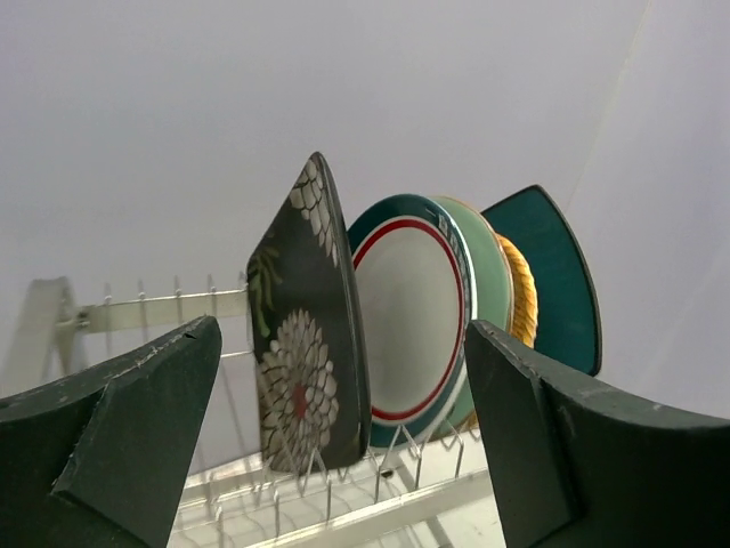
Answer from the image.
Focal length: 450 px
The sideways direction that takes the gripper toward the green-rimmed plate located at (495, 291) is right.
The move from the dark floral plate located at (300, 273) to the green-rimmed plate located at (495, 291) in camera left/right, up/down and forward/back is 13.4 centimetres right, 1.2 centimetres down and 4.5 centimetres back.
